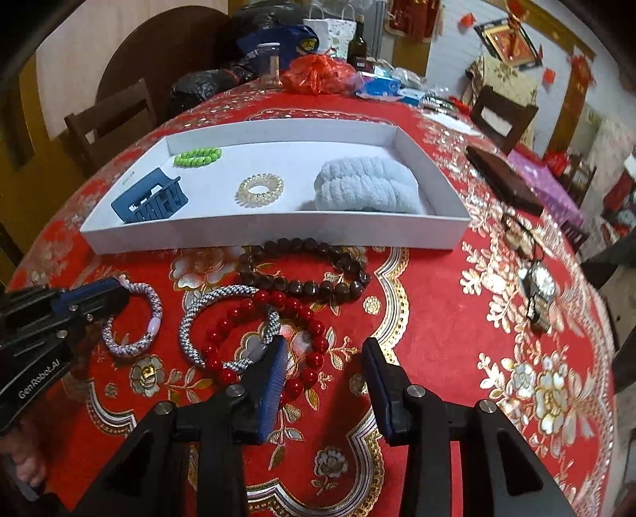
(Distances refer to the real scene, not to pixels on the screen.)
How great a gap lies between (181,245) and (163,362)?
9.0 centimetres

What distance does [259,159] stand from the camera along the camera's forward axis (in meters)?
0.254

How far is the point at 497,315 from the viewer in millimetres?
145

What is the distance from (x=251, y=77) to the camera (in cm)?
83.0

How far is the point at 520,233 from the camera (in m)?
0.204

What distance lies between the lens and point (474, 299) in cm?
15.3

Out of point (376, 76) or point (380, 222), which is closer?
point (380, 222)

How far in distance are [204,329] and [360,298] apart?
97 millimetres

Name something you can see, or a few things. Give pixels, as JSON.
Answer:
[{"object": "red bead bracelet", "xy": [313, 330]}]

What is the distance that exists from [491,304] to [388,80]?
0.675 m

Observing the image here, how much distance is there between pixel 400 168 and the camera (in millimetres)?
159

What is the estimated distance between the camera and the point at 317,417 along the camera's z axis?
108 millimetres

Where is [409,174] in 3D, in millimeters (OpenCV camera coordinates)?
(67, -80, 161)

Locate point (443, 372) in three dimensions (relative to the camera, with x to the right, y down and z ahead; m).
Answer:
(0.072, 0.052, 0.123)

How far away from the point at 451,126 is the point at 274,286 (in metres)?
0.618

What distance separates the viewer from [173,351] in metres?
0.123

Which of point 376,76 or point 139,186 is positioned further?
point 376,76

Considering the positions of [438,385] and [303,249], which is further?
[303,249]
